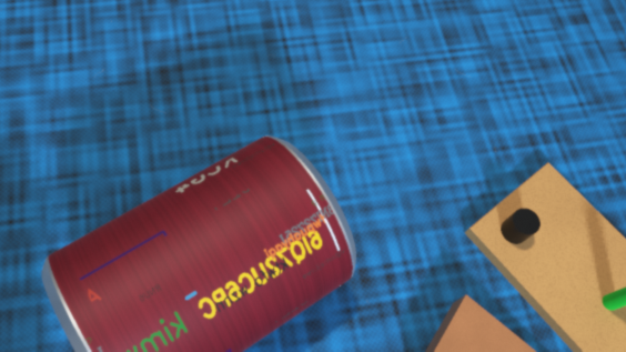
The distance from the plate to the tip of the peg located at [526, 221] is 1.5 cm.
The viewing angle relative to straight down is 24 degrees.
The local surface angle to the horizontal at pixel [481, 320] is 13 degrees.
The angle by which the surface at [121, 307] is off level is 7 degrees.
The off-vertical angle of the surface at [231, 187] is 68 degrees.
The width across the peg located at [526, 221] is 1.4 cm.
